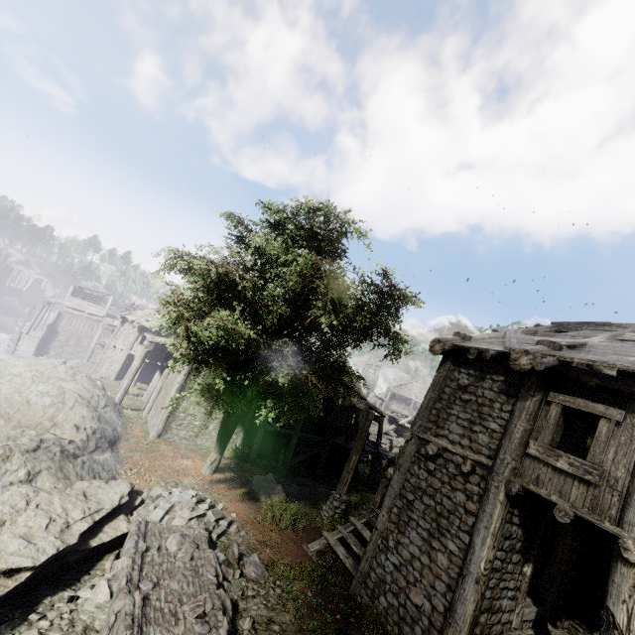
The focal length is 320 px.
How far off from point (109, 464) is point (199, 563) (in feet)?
23.7

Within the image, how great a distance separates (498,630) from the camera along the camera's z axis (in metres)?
7.11

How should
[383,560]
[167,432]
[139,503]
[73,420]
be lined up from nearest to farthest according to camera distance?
[383,560], [139,503], [73,420], [167,432]

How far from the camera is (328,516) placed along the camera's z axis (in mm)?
12672

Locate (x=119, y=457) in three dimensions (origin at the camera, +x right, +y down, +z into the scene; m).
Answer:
(-8.84, 6.27, 14.17)

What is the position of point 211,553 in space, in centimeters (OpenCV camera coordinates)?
(-271, 605, 815)

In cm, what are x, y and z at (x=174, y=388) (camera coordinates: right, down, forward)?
(-837, 414, 1853)

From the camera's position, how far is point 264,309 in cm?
1247

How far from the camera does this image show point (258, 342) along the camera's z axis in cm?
1034

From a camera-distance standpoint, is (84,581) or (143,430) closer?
(84,581)

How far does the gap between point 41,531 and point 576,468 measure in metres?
11.6

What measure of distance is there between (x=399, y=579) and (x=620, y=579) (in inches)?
183

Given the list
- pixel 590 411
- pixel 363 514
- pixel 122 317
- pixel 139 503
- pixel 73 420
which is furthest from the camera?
pixel 122 317

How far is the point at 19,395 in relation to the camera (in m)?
14.2

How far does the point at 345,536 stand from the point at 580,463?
776cm

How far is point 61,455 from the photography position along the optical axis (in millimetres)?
10531

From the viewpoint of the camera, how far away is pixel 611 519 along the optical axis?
5.80 metres

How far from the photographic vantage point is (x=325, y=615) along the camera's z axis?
7.73 m

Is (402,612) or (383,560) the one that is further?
(383,560)

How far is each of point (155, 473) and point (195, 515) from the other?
4.47 meters

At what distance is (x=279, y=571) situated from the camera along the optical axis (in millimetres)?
9242

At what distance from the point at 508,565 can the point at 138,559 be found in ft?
28.0

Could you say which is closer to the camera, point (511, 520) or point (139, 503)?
point (511, 520)
